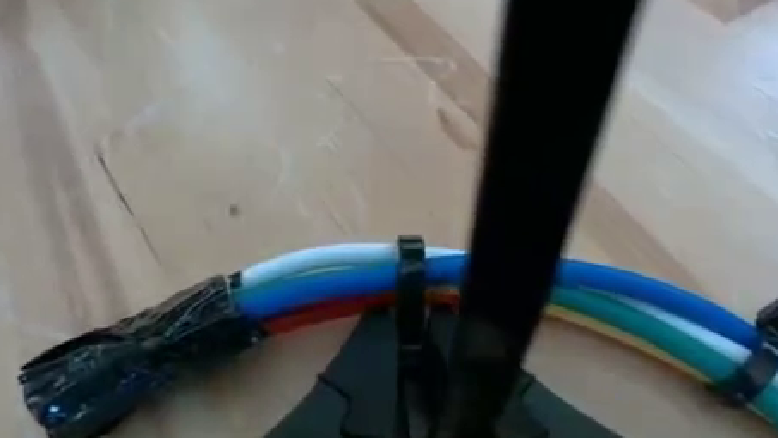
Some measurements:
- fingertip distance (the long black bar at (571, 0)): 8.3 cm
